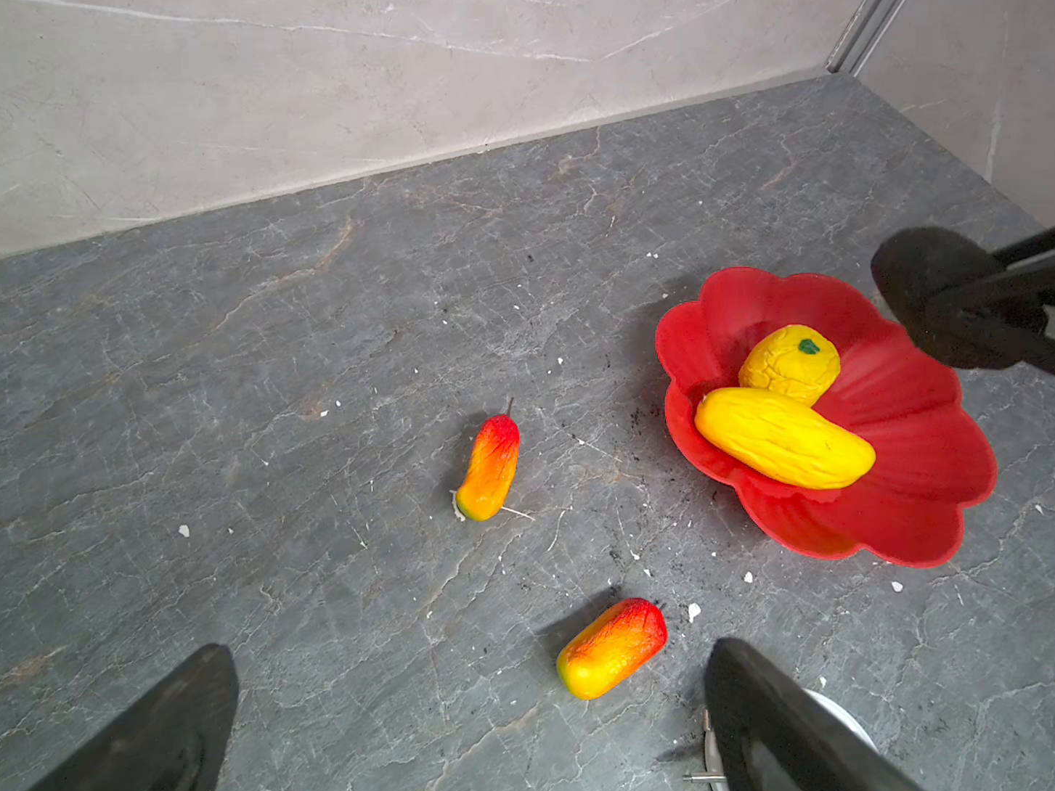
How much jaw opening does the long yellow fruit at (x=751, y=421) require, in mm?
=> 57
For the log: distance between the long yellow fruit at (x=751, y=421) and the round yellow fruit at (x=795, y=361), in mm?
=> 63
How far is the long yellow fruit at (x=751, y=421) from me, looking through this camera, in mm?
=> 378
